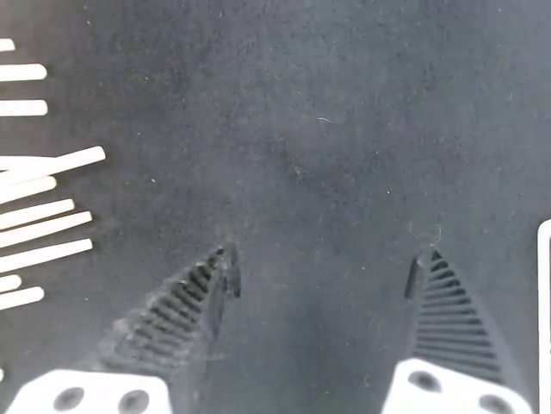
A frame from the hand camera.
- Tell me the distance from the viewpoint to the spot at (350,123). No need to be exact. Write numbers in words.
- nineteen centimetres
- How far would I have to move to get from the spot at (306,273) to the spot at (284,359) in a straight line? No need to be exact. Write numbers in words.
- four centimetres
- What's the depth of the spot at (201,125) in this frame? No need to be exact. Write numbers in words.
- seventeen centimetres
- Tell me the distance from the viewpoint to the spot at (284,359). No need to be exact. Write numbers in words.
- nineteen centimetres
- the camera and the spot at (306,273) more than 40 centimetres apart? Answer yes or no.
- no
